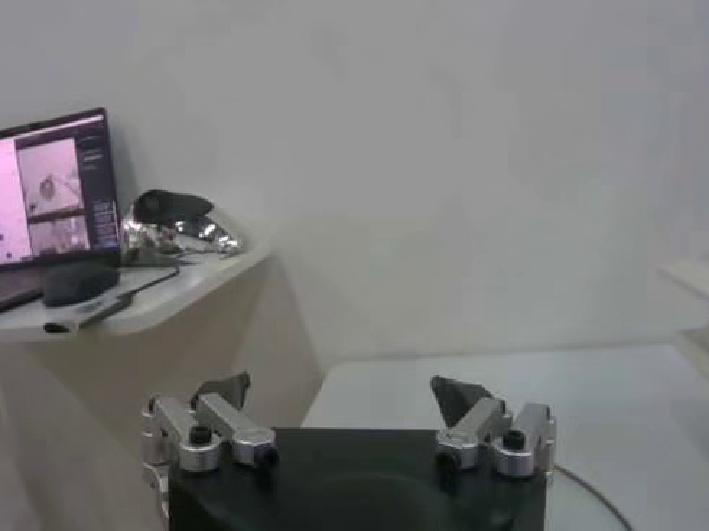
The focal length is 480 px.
How much distance separates the camera from the laptop at [23, 202]?
Answer:
around 30.0 in
Could you check which is nearer to the camera, point [688, 279] or point [249, 149]?
Answer:
point [688, 279]
What's the camera depth reading for point [591, 284]?
Answer:
around 27.0 in
Not the pixel distance, the real one: how far is point [591, 284] from point [384, 302]?
Answer:
around 11.5 in
What's the z-distance of point [133, 472] from the camera?
Answer:
around 35.2 in
What distance separates point [672, 189] from the camera?
Answer:
around 25.4 in
